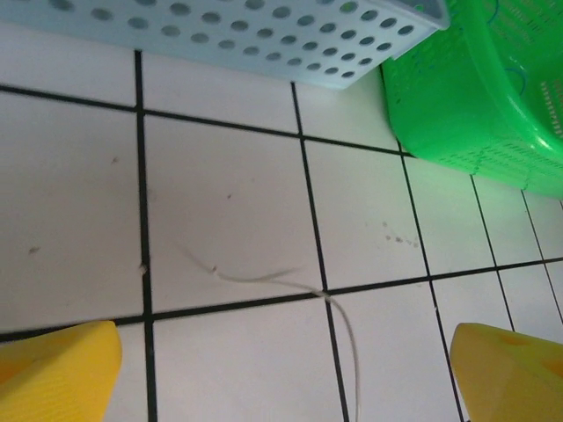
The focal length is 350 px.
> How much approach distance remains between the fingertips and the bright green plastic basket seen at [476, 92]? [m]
0.15 metres along the approach axis.
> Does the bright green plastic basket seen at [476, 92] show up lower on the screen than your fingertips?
No.
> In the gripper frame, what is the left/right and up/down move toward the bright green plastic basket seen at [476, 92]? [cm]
Move the gripper 11 centimetres right and 5 centimetres up.
